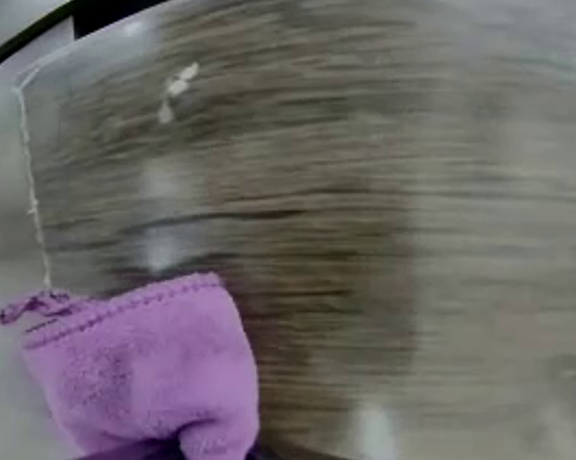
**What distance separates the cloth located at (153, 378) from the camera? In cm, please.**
8.8 cm

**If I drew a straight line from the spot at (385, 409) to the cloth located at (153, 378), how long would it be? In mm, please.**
73 mm

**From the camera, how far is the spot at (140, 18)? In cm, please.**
8.9 cm

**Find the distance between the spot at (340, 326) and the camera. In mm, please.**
92 mm

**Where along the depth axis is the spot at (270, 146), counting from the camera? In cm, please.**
8.8 cm

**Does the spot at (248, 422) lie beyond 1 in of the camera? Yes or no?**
yes

